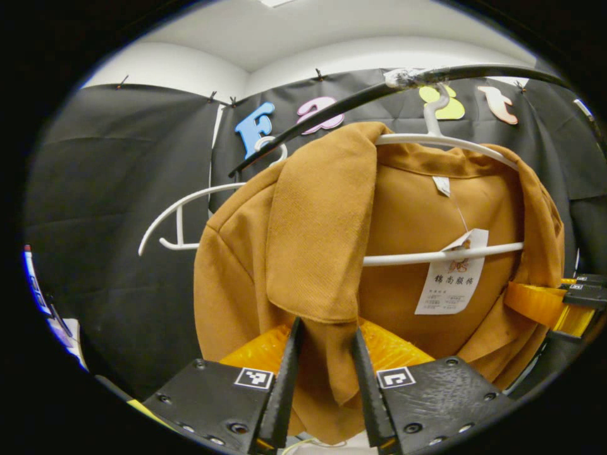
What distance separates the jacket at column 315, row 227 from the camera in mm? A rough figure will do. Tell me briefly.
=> 98mm.
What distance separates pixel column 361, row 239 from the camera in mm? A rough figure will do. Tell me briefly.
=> 95mm.
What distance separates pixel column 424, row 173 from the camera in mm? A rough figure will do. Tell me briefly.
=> 127mm.
